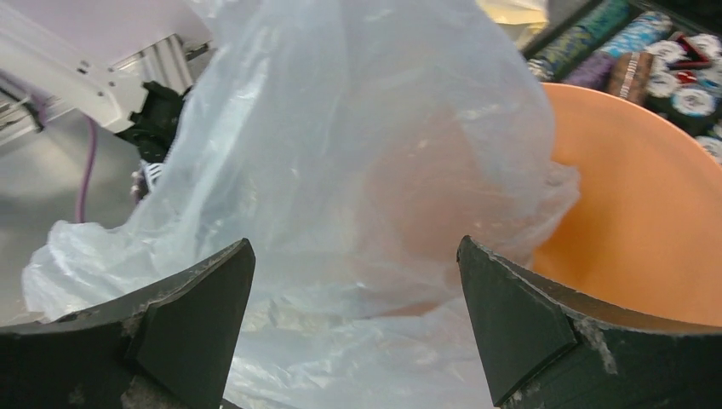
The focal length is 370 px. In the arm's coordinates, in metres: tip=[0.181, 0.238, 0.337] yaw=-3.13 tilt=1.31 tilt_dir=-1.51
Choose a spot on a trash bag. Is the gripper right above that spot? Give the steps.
Trash bag: at (362, 151)
Spot straight below the gripper: (376, 283)
Error right in the image ≈ 0.000 m
Error up in the image ≈ 0.060 m
Image right, in the arm's axes = (cos(yaw), sin(yaw)) = (cos(-3.13), sin(-3.13)) = (-1.000, -0.012)
Image up, in the arm's axes = (-sin(yaw), cos(yaw)) = (0.012, -1.000)
Move = error right × image right + error up × image up = 0.000 × (-1.000, -0.012) + 0.060 × (0.012, -1.000) = (0.001, -0.060) m
Target = tip + move = (0.181, 0.238) + (0.001, -0.060) = (0.182, 0.178) m
Distance to move = √(0.001² + (-0.060)²) = 0.060 m
Lined up (within 0.02 m)? 0.060 ≥ 0.02, so no
